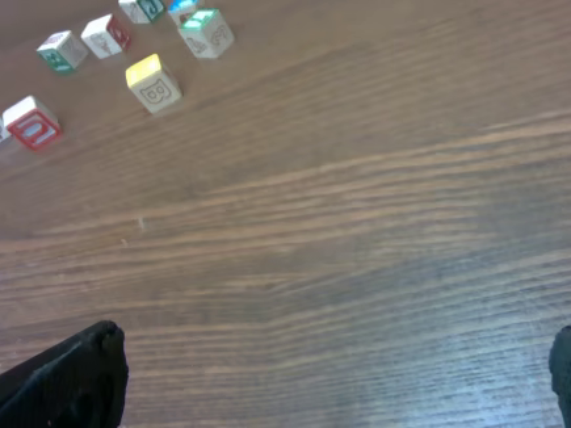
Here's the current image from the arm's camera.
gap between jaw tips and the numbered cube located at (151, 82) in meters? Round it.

about 0.31m

